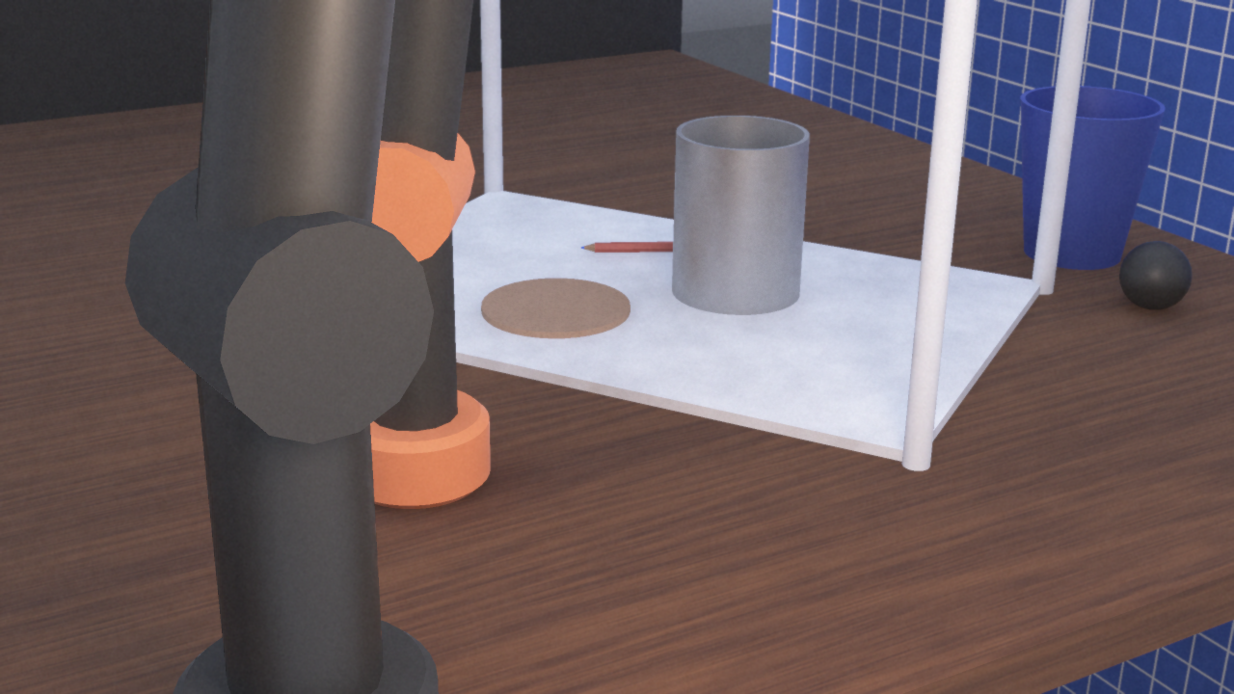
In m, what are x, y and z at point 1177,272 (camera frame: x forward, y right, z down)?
(0.954, 0.341, -0.045)

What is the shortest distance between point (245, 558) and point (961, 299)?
58.6cm

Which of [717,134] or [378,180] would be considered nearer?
[378,180]

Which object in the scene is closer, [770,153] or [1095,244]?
[770,153]

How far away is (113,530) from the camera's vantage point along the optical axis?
0.71 m

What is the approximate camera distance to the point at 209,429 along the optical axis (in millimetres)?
493

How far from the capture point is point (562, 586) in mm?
671

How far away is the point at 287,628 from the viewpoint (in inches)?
20.10

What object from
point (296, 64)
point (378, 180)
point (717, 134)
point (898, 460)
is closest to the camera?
point (296, 64)

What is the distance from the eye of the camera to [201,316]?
1.497 ft

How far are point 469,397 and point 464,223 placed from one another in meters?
0.36

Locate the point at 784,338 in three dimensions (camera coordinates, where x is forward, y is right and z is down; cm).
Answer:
(91.2, 9.7, -0.5)

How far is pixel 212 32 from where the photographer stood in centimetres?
45.6

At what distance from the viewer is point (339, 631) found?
1.701 feet

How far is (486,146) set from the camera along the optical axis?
1155mm

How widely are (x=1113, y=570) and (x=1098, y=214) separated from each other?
39.5 centimetres

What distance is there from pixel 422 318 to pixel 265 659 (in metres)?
0.13
